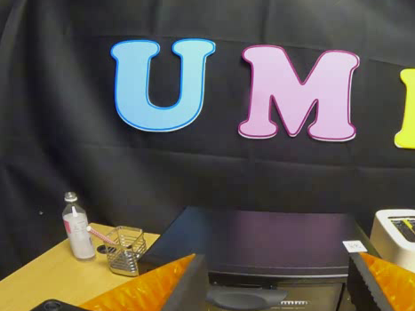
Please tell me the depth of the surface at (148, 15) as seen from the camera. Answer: That's 80.2 cm.
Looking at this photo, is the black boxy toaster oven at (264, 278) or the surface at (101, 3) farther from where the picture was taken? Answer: Looks like the surface at (101, 3).
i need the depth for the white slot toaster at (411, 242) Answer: Maybe 39.0 cm.
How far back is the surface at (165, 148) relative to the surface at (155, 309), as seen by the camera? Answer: 77.0 cm farther.
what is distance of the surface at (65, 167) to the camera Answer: About 88.2 cm.
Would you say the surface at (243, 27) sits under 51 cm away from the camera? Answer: No
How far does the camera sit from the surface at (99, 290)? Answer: Looks like 51.1 cm.
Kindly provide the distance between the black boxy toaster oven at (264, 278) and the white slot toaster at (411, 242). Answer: The distance is about 29.6 cm.
